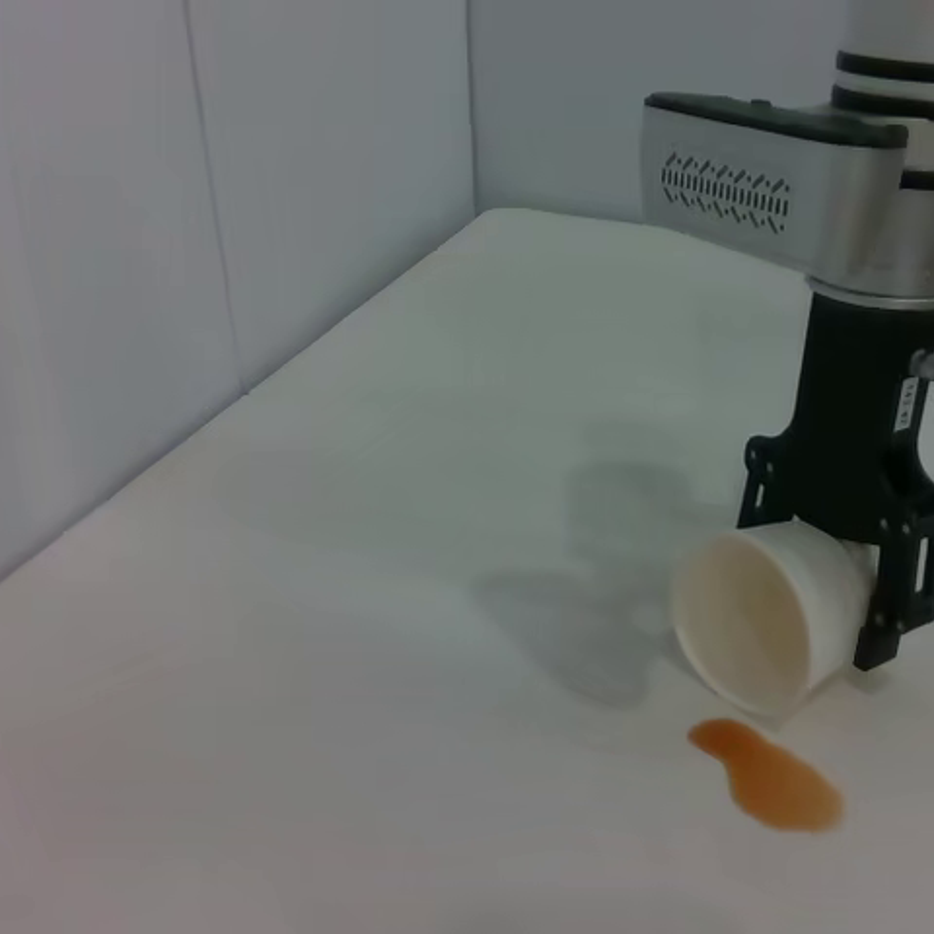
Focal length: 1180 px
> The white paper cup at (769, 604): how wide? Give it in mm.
Roughly 81 mm
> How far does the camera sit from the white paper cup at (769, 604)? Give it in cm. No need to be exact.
Roughly 46 cm
